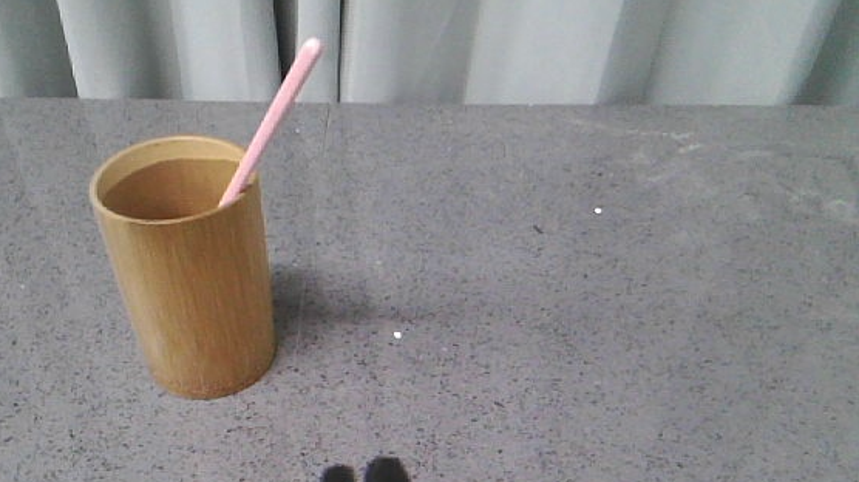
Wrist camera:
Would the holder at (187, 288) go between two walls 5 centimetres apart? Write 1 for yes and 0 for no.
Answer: 0
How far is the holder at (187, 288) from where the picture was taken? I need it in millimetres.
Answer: 381 millimetres
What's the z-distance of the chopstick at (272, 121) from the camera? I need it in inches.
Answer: 13 inches
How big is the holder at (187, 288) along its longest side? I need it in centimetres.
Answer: 14 centimetres
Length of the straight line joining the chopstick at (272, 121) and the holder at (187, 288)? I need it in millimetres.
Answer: 99 millimetres
